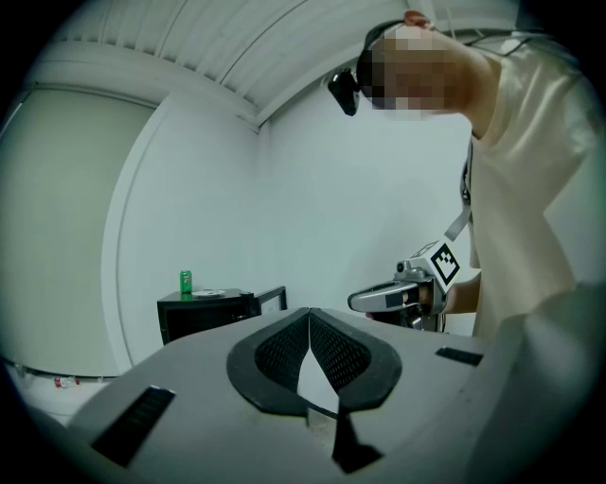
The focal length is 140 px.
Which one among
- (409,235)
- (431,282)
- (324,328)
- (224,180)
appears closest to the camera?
(324,328)

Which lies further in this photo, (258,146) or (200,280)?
(258,146)

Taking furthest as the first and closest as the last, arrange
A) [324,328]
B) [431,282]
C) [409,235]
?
[409,235] > [431,282] > [324,328]

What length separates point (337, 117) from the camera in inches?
31.68

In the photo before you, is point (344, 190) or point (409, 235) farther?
point (344, 190)

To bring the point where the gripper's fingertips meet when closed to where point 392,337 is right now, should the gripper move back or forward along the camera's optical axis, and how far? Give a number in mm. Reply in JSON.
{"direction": "back", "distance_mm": 52}

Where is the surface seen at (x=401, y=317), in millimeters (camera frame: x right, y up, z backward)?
(157, -124, -192)

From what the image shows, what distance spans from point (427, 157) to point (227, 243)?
1.277 meters

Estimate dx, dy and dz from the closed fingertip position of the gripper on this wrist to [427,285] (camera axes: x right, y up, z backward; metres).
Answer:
(0.170, -0.011, -0.056)

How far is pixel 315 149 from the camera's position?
0.876 meters

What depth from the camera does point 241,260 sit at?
99.4 cm

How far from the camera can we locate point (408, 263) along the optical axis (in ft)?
0.711

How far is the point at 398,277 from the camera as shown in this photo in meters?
0.230

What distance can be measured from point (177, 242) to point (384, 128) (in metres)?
1.370

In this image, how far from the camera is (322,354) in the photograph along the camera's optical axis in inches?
3.33

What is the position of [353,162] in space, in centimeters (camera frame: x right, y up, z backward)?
(27.2, 44.7, -71.8)

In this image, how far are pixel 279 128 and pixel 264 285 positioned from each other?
141.4cm

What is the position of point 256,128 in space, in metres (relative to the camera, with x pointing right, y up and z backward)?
(-0.530, 1.241, -1.271)

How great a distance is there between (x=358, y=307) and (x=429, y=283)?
110mm

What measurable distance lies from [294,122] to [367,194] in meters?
0.979

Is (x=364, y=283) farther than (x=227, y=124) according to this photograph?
No

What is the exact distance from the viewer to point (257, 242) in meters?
1.080

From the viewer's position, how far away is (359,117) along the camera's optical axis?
2.339 ft

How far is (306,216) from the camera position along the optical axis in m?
0.856

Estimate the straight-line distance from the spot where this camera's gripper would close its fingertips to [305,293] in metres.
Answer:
0.737

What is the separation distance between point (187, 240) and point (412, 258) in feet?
3.403

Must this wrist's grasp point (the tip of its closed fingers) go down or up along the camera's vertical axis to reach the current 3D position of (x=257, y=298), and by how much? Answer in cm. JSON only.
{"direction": "down", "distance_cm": 16.8}
